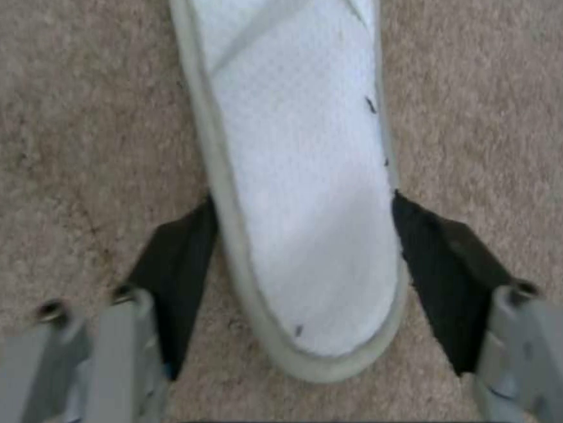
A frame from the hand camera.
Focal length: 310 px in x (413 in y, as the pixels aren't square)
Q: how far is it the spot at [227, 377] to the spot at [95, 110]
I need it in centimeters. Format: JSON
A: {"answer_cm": 9.4}
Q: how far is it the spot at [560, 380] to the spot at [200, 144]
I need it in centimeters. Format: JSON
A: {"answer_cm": 11.8}
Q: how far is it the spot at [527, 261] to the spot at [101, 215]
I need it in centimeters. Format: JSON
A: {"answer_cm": 26.7}
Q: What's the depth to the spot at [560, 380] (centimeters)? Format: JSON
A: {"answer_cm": 6.0}
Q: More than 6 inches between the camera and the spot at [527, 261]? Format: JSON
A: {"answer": true}
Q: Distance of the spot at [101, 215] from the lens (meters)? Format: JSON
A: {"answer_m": 0.115}
